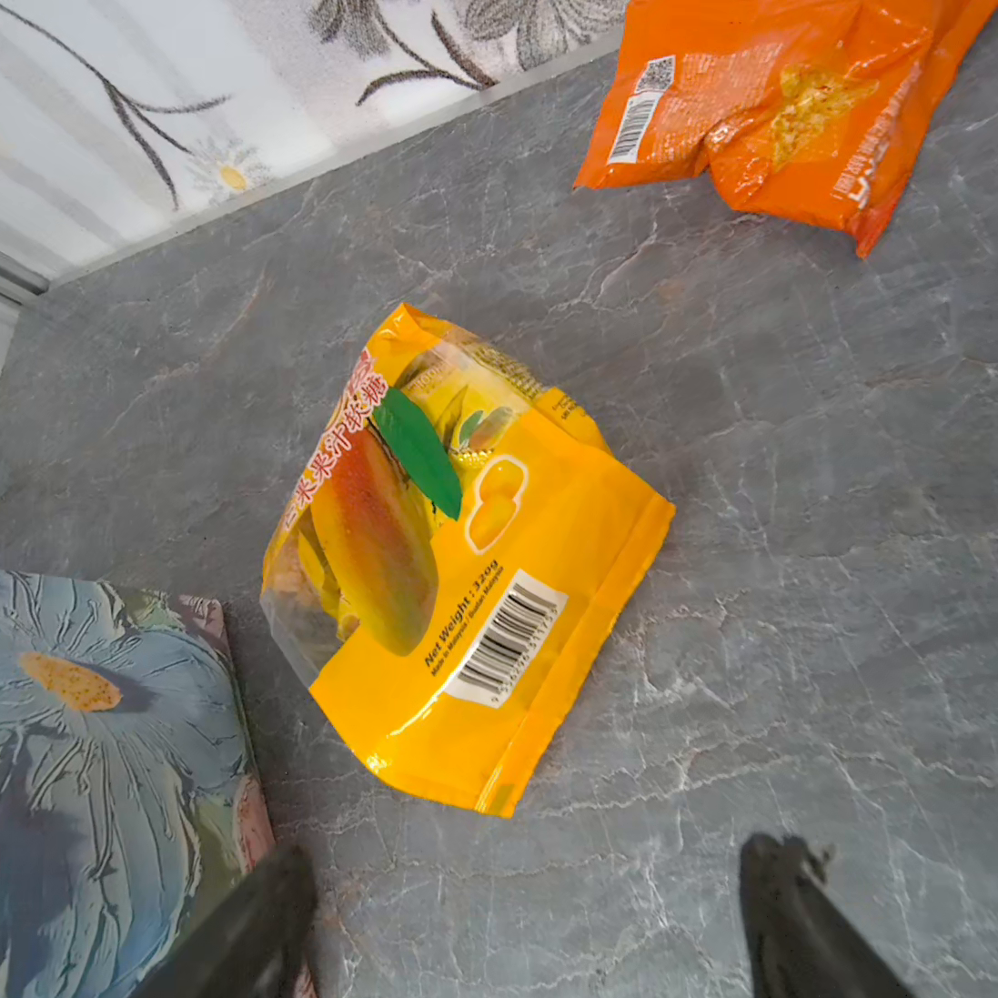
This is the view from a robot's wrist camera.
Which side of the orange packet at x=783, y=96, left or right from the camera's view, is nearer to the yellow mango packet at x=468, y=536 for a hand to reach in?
Left.
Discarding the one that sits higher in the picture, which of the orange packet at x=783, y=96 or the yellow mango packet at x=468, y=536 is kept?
The yellow mango packet.
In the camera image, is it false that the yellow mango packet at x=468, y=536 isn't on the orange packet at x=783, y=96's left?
Yes.
